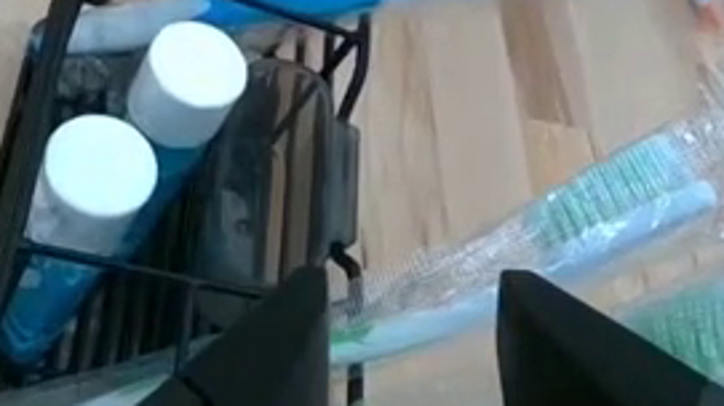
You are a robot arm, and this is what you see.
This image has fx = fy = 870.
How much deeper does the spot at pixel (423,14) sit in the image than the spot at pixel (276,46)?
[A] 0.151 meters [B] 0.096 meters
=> A
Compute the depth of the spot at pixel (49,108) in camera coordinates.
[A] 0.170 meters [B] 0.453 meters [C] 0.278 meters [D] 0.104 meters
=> A
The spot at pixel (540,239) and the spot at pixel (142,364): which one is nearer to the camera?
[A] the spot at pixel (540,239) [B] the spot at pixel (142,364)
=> A
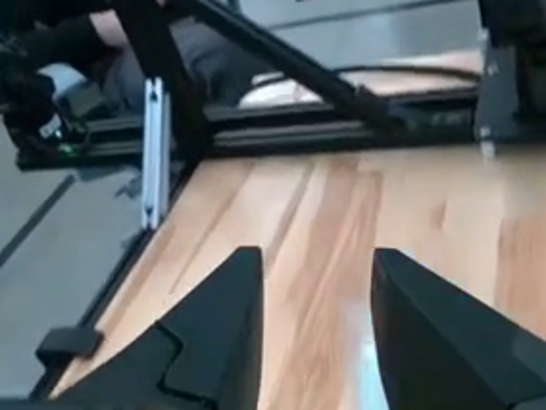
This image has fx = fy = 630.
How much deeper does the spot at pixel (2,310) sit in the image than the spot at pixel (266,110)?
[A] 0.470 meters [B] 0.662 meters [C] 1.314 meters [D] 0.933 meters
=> C
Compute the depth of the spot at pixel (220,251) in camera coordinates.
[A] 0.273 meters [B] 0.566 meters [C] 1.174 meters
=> B
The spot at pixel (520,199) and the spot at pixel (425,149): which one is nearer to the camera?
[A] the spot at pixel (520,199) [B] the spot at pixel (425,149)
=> A
